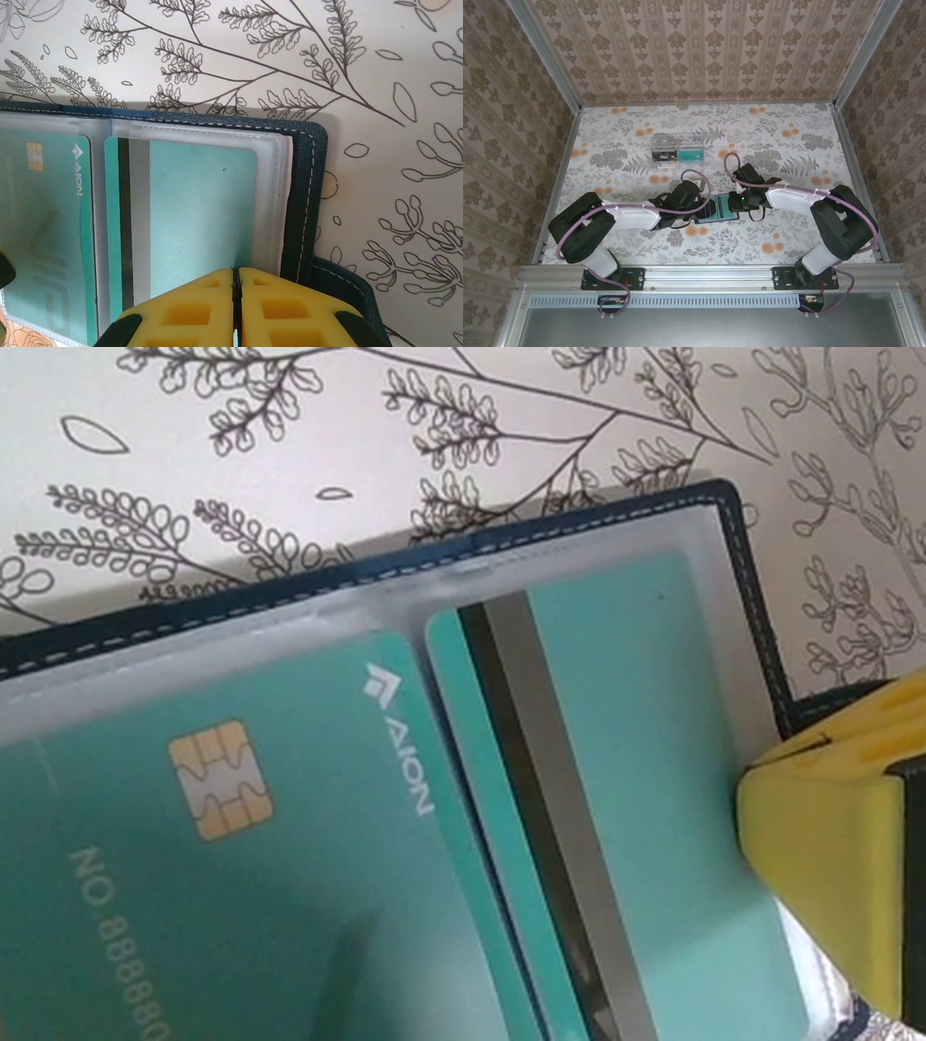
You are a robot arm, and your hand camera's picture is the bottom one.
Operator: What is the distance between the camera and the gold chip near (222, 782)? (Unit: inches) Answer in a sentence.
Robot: The gold chip near (222, 782) sits about 3.9 inches away.
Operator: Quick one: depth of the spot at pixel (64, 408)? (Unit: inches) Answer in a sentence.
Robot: It's roughly 4.3 inches from the lens.
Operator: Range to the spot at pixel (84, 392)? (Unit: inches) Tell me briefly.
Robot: Depth: 4.4 inches.
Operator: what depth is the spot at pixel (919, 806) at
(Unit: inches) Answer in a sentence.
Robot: The camera is 4.4 inches from the spot at pixel (919, 806).
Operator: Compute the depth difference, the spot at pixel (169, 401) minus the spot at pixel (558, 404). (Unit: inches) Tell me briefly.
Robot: About -1.3 inches.
